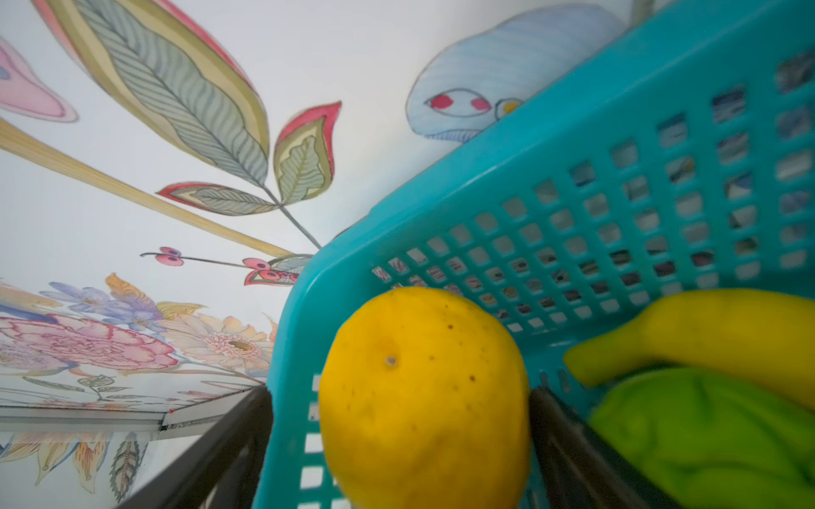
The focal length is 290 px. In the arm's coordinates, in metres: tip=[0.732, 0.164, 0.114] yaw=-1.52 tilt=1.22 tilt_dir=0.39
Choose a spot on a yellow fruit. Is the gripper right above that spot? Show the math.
Yellow fruit: at (423, 396)
Spot straight below the gripper: (393, 403)
Gap right in the image ≈ 0.017 m
Gap up in the image ≈ -0.001 m
Image right, in the arm's axes = (cos(yaw), sin(yaw)) = (cos(-1.52), sin(-1.52)) = (0.051, -0.999)
Image up, in the arm's axes = (-sin(yaw), cos(yaw)) = (0.999, 0.051)
Move = gap right · image right + gap up · image up = 0.017 · (0.051, -0.999) + (-0.001) · (0.999, 0.051) = (0.000, -0.017) m
Target = tip + move = (0.732, 0.164) + (0.000, -0.017) = (0.732, 0.147) m
Distance to move = √(0.000² + (-0.017)²) = 0.017 m
Lined up (within 0.02 m)? 0.017 < 0.02, so yes
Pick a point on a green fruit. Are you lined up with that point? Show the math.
Green fruit: at (705, 432)
Spot straight below the gripper: (393, 403)
Gap right in the image ≈ 0.073 m
Gap up in the image ≈ -0.010 m
Image right, in the arm's axes = (cos(yaw), sin(yaw)) = (cos(-1.52), sin(-1.52)) = (0.051, -0.999)
Image up, in the arm's axes = (-sin(yaw), cos(yaw)) = (0.999, 0.051)
Move = gap right · image right + gap up · image up = 0.073 · (0.051, -0.999) + (-0.010) · (0.999, 0.051) = (-0.006, -0.073) m
Target = tip + move = (0.732, 0.164) + (-0.006, -0.073) = (0.726, 0.091) m
Distance to move = √((-0.006)² + (-0.073)²) = 0.073 m
Lined up (within 0.02 m)? 0.073 ≥ 0.02, so no
